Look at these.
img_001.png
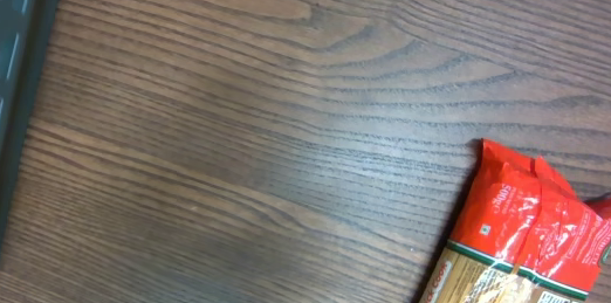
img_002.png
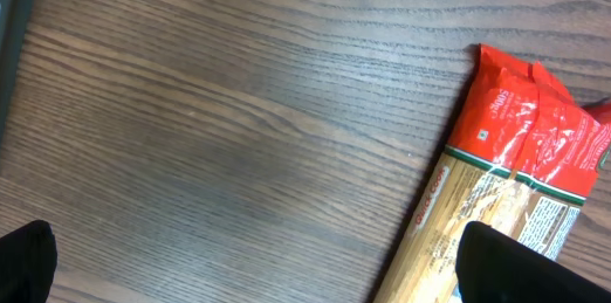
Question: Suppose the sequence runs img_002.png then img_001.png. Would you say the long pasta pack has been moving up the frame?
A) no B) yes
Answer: A

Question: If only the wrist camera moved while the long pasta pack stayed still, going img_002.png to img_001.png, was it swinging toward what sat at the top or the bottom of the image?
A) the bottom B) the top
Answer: B

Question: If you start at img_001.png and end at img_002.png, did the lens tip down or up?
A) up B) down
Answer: B

